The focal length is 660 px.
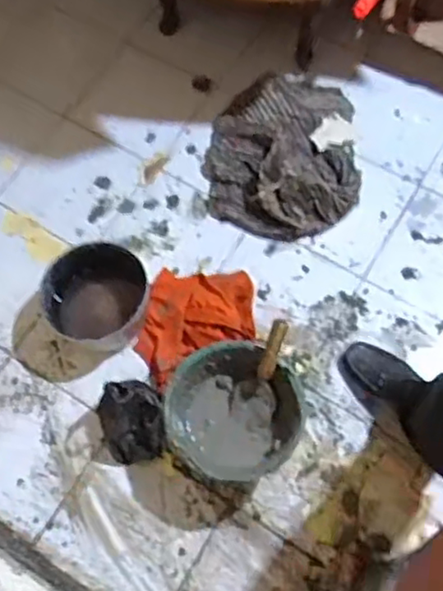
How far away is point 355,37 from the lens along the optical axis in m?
1.741

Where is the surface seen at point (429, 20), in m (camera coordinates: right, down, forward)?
(0.524, -0.693, 1.671)

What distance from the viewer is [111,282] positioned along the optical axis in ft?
4.900

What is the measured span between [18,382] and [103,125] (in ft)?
2.356

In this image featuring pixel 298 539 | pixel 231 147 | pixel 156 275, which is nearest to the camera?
pixel 298 539

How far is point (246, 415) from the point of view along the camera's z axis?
4.471ft

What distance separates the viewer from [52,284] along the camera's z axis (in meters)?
1.392

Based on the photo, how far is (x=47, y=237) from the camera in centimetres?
162.1

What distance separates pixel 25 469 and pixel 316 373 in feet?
2.218

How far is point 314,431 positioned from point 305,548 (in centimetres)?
23.8

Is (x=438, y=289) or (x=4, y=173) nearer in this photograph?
(x=438, y=289)

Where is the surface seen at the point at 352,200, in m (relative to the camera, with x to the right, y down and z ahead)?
(0.320, -0.235, 1.622)

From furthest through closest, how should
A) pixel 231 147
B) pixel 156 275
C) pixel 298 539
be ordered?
pixel 231 147, pixel 156 275, pixel 298 539

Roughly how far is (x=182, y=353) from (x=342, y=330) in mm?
378

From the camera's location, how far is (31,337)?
61.57 inches

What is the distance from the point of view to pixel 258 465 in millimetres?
1308

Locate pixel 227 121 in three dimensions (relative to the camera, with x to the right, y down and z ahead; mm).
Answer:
(15, -463, 1739)

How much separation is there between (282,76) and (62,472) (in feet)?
3.825

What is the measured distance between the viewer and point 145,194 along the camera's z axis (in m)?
1.667

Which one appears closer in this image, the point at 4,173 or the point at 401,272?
the point at 401,272

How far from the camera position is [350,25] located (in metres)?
1.700

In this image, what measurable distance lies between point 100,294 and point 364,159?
29.79 inches

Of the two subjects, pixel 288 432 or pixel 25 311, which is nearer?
pixel 288 432
